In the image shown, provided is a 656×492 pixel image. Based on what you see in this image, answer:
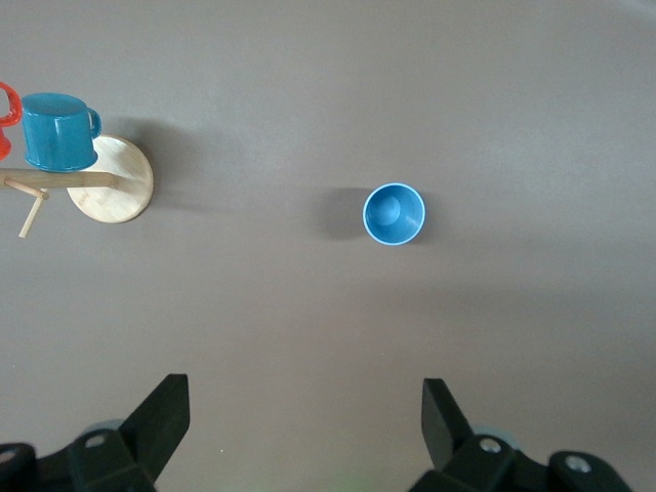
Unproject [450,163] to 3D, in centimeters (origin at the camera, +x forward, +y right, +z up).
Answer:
(59.7, 18.0, 13.1)

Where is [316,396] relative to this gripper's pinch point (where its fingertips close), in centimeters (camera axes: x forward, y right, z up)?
(49.6, -1.5, -18.0)

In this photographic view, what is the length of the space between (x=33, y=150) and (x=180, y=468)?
55.5 centimetres

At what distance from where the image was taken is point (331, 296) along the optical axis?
2.075 ft

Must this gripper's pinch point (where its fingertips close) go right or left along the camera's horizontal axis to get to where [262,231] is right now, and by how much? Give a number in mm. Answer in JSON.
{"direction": "left", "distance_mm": 96}

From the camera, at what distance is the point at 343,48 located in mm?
573

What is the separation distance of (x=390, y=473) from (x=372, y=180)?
0.498m

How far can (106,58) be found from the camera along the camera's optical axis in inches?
22.80

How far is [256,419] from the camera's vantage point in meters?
0.669

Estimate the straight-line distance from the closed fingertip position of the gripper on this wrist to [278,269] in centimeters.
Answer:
46.9

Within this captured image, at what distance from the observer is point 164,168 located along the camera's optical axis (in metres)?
0.604

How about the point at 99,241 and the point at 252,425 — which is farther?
the point at 252,425

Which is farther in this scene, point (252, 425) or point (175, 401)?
point (252, 425)

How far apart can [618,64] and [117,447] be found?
739 mm

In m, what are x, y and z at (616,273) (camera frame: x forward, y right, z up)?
(0.620, 0.450, -0.036)

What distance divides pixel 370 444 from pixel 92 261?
547 mm

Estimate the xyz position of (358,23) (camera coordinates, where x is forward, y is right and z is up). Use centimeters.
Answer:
(56.7, 3.9, 32.7)

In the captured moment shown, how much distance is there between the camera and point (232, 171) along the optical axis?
60.3cm

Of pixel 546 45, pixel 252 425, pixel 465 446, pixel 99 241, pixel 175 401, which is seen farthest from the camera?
pixel 252 425

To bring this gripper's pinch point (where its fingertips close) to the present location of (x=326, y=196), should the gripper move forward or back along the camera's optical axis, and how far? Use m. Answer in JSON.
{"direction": "forward", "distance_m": 0.443}

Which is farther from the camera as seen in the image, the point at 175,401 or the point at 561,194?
the point at 561,194

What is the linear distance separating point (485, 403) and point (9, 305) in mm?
798

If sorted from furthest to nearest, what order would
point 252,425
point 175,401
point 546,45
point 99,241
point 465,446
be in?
point 252,425, point 99,241, point 546,45, point 175,401, point 465,446

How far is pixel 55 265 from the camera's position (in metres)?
0.630

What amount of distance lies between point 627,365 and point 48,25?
3.397 ft

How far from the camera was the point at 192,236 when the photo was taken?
0.620 metres

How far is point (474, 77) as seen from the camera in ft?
1.894
